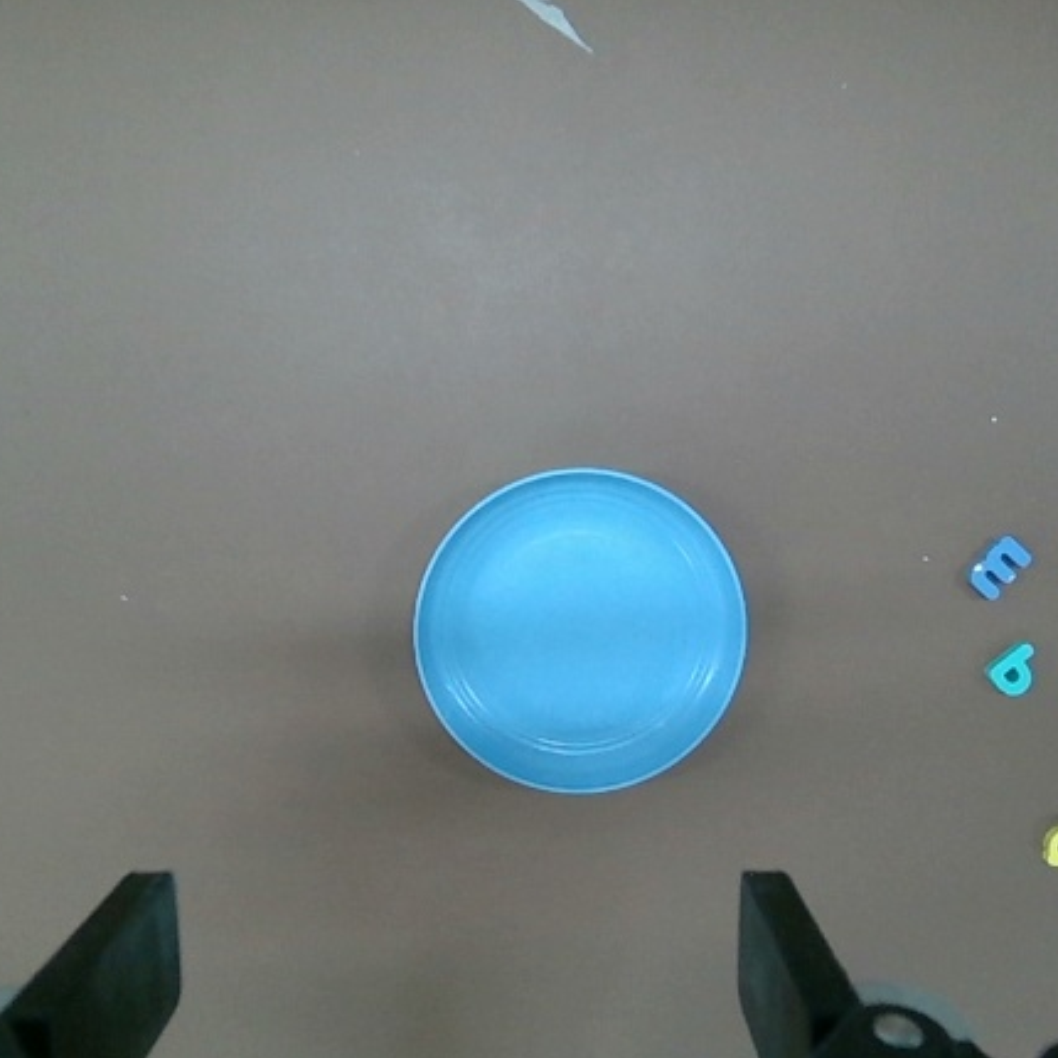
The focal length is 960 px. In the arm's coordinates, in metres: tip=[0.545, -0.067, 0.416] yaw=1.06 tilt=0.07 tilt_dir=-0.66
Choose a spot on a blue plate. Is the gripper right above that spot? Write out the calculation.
Blue plate: at (581, 633)
Spot straight below the gripper: (511, 528)
Gap right in the image ~ 0.042 m
Gap up in the image ~ -0.066 m
Image right, in the arm's axes = (cos(yaw), sin(yaw)) = (cos(1.06), sin(1.06)) = (0.489, 0.872)
Image up, in the arm's axes = (-sin(yaw), cos(yaw)) = (-0.872, 0.489)
Move = gap right * image right + gap up * image up = 0.042 * (0.489, 0.872) + (-0.066) * (-0.872, 0.489) = (0.078, 0.004) m
New position = tip + move = (0.545, -0.067) + (0.078, 0.004) = (0.623, -0.063) m
Length of the move = sqrt(0.078**2 + 0.004**2) = 0.078 m
Lined up (within 0.02 m)? 0.078 >= 0.02, so no
